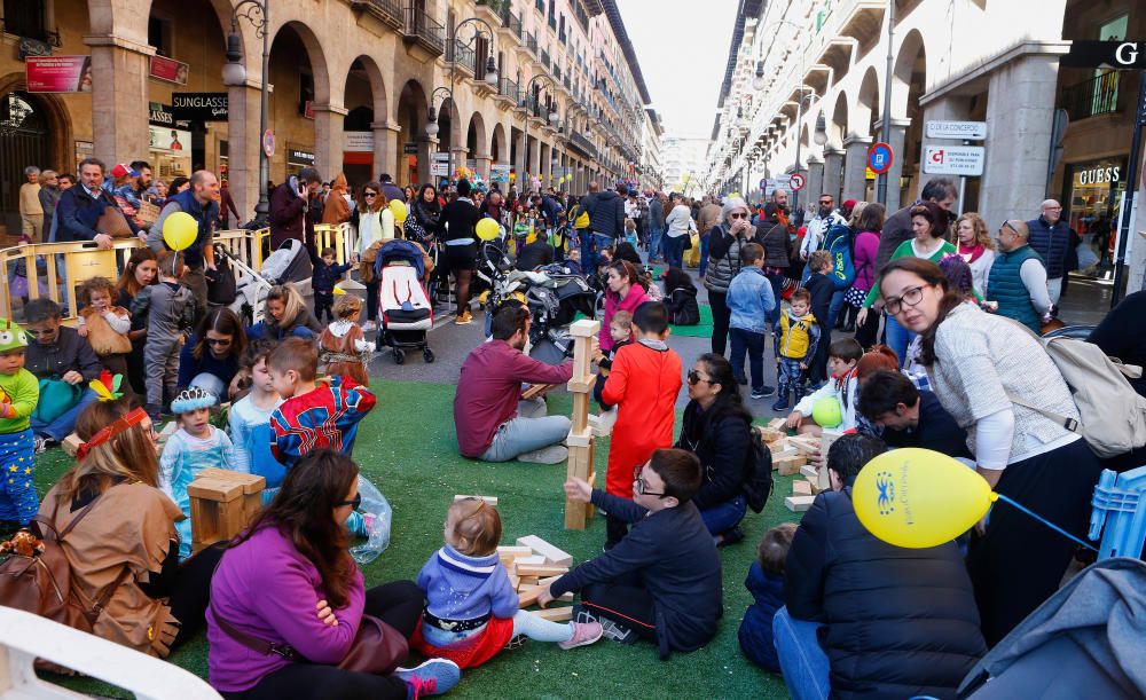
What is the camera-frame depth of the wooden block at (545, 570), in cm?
428.9
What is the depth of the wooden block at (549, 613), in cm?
393.6
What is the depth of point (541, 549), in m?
4.516
